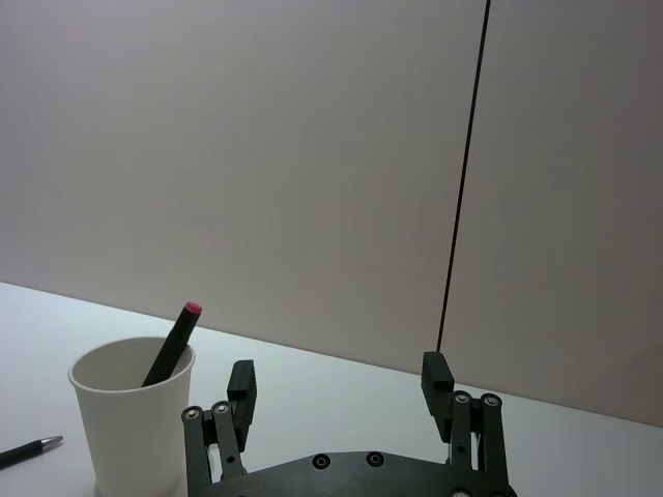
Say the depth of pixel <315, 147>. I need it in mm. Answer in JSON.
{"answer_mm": 535}

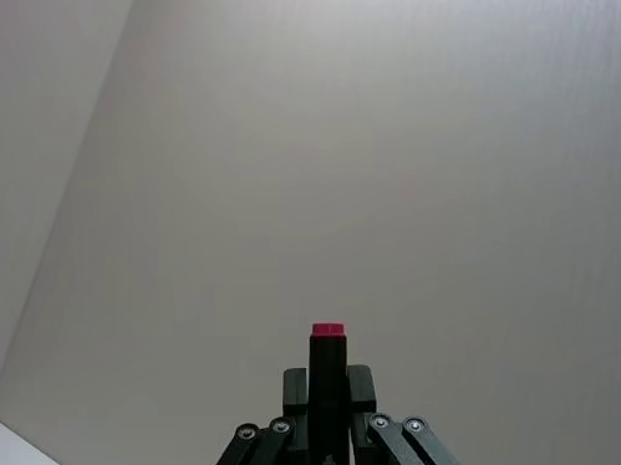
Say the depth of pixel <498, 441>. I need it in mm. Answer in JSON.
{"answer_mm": 401}

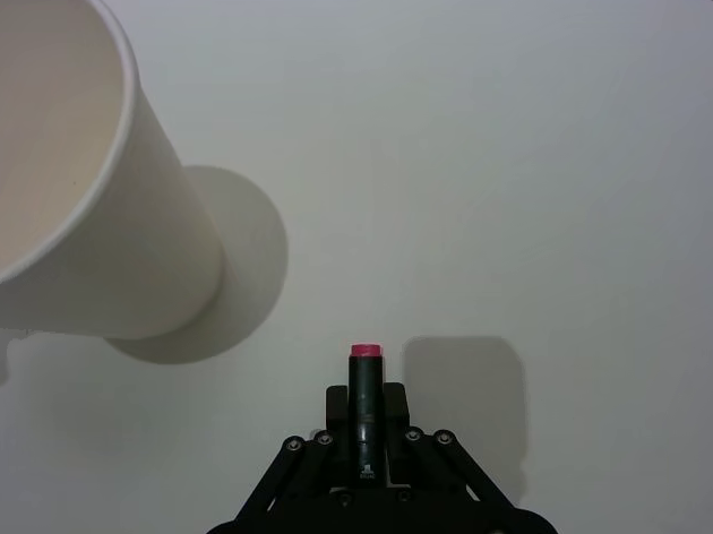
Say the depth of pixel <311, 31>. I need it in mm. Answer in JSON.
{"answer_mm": 245}

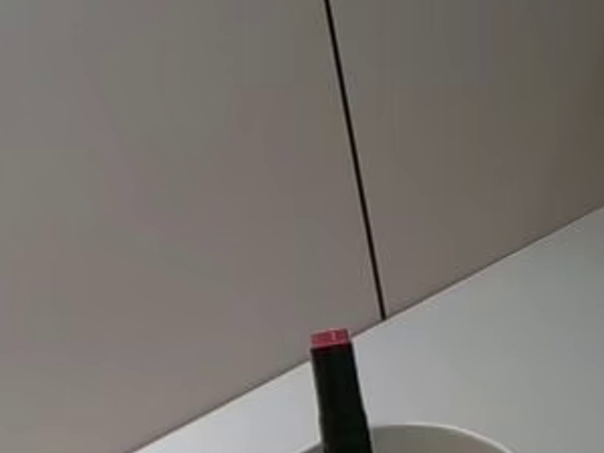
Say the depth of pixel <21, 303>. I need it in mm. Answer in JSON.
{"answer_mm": 449}

